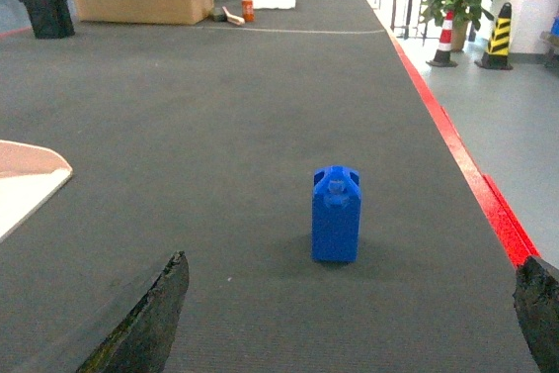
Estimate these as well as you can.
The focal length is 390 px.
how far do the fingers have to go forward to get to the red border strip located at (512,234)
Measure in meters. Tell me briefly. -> 0.262 m in the pointing direction.
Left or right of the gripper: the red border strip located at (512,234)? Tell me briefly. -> Hmm, right.
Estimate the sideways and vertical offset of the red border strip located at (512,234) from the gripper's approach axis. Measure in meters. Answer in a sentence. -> The gripper should go 0.205 m to the right and 0.214 m down.
